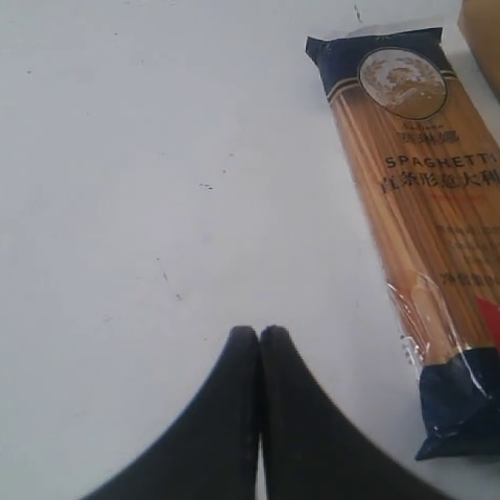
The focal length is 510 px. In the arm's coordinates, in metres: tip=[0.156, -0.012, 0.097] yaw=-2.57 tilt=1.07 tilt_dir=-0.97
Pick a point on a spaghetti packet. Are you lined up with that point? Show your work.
Spaghetti packet: at (452, 251)
Spot straight below the gripper: (269, 494)
Gap right in the image: about 0.075 m
Gap up in the image: about 0.070 m
Image right, in the arm's axes = (cos(yaw), sin(yaw)) = (cos(-2.57), sin(-2.57)) = (-0.841, -0.541)
Image up, in the arm's axes = (-sin(yaw), cos(yaw)) = (0.541, -0.841)
Move = gap right * image right + gap up * image up = 0.075 * (-0.841, -0.541) + 0.070 * (0.541, -0.841) = (-0.025, -0.099) m
New position = tip + move = (0.156, -0.012) + (-0.025, -0.099) = (0.131, -0.111) m
Distance to move = sqrt((-0.025)^2 + (-0.099)^2) = 0.102 m
Lined up (within 0.02 m)? 0.102 >= 0.02, so no
